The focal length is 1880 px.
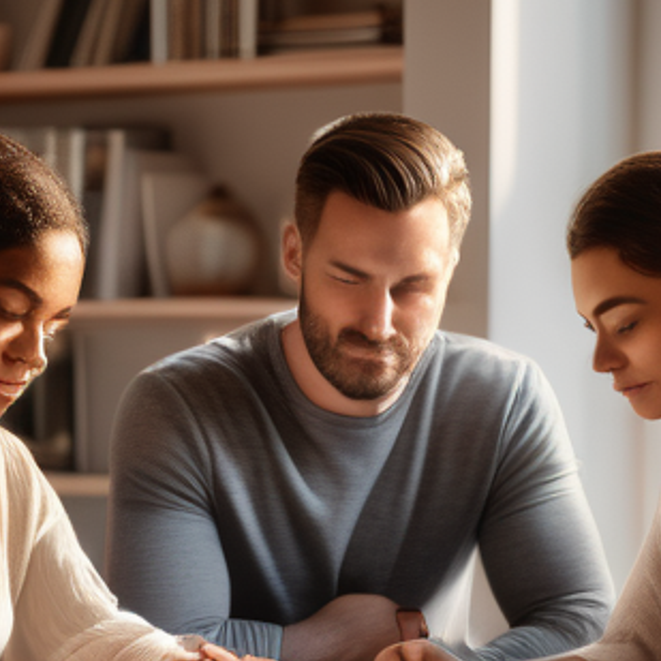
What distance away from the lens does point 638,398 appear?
1.96 metres

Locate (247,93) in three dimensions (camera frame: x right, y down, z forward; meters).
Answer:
(-0.15, -0.43, 3.43)

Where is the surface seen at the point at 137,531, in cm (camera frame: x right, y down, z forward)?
(-22, 23, 219)

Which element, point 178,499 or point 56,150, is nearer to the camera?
point 178,499

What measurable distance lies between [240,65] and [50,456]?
82 cm

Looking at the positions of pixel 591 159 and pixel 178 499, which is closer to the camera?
pixel 178 499

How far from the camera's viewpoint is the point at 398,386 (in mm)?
2281

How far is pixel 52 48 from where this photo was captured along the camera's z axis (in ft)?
11.2

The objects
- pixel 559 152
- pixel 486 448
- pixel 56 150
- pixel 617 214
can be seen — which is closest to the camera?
pixel 617 214

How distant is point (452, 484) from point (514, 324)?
1.61 feet

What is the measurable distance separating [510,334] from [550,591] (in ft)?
1.87

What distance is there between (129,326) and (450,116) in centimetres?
96

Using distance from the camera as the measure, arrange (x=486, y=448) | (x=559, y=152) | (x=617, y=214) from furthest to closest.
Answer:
(x=559, y=152) → (x=486, y=448) → (x=617, y=214)

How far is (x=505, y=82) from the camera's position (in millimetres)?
2728

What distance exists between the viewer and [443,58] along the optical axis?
2740 mm

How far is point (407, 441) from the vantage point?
7.62ft

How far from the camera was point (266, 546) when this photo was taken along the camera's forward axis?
226 centimetres

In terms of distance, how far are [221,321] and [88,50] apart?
0.54 m

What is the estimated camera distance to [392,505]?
2.31 metres

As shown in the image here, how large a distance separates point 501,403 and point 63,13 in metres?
1.43

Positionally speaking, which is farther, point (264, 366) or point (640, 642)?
point (264, 366)

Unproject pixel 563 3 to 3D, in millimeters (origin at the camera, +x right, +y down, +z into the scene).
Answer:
(352, -493, 2879)

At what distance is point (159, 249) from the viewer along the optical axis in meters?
3.32
